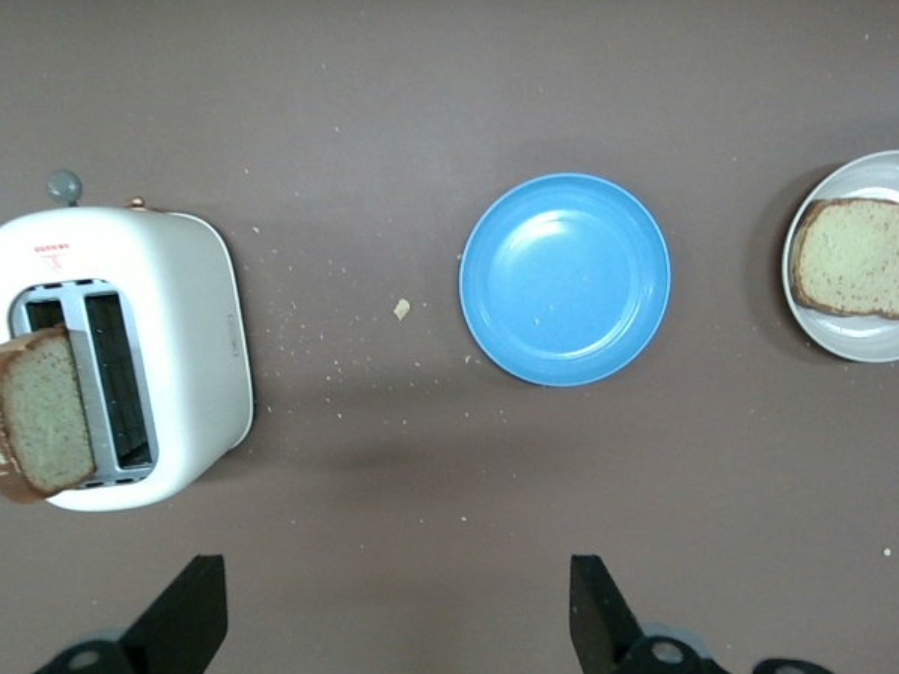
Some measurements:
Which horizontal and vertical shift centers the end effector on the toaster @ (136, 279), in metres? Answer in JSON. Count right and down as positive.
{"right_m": -0.199, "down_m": -0.088}
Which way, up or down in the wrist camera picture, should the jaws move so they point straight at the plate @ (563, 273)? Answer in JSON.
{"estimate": "up"}
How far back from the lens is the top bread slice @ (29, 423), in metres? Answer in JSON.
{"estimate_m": 0.363}
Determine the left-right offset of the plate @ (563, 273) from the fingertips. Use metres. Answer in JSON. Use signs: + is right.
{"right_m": 0.130}
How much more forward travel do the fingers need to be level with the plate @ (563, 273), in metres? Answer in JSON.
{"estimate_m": 0.403}
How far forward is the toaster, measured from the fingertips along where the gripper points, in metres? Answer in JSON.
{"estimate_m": 0.246}
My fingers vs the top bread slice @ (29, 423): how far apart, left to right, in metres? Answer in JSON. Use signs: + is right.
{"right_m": -0.246}
